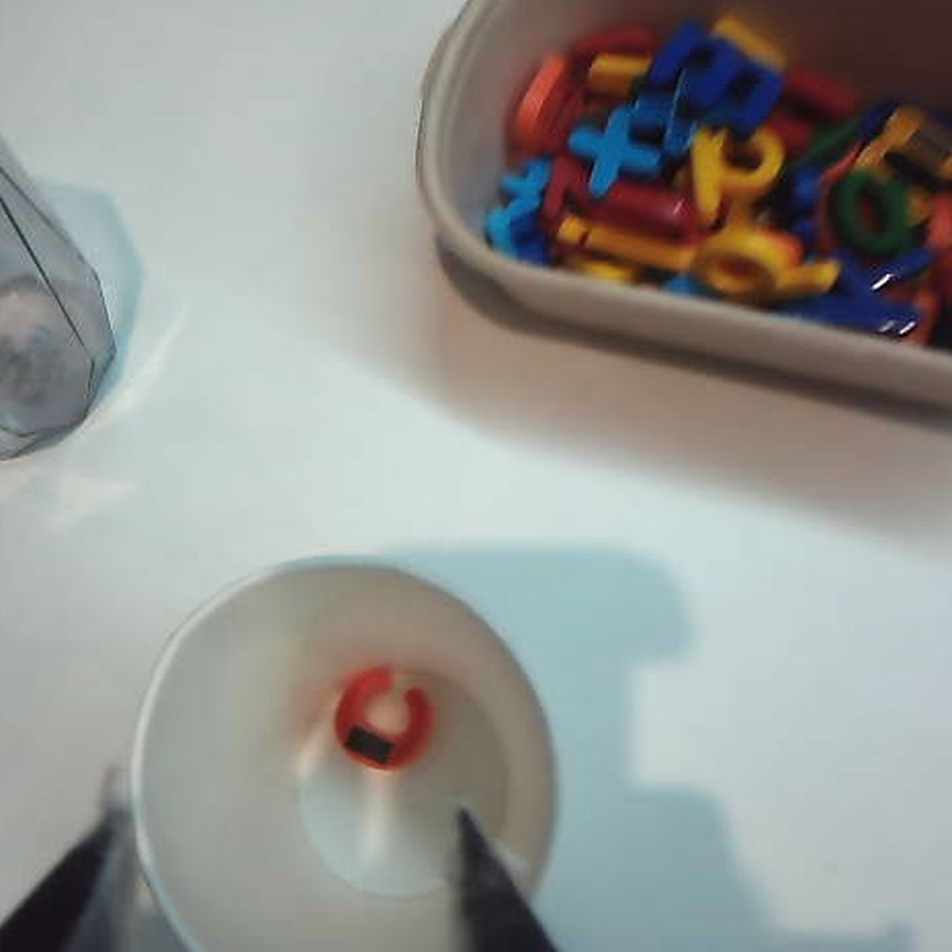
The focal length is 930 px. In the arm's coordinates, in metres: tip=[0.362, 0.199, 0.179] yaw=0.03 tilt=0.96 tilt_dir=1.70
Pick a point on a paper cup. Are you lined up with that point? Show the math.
Paper cup: pixel (344, 779)
Where the gripper would land, going straight down: (423, 842)
Error right in the image ≈ -0.020 m
Error up in the image ≈ 0.015 m
Image right, in the arm's axes = (cos(yaw), sin(yaw)) = (cos(0.03), sin(0.03)) = (1.000, 0.030)
Image up, in the arm's axes = (-sin(yaw), cos(yaw)) = (-0.030, 1.000)
Move = error right × image right + error up × image up = -0.020 × (1.000, 0.030) + 0.015 × (-0.030, 1.000) = (-0.020, 0.014) m
Target = tip + move = (0.362, 0.199) + (-0.020, 0.014) = (0.342, 0.213) m
Distance to move = √((-0.020)² + 0.014²) = 0.024 m
Lined up (within 0.02 m)? 0.024 ≥ 0.02, so no
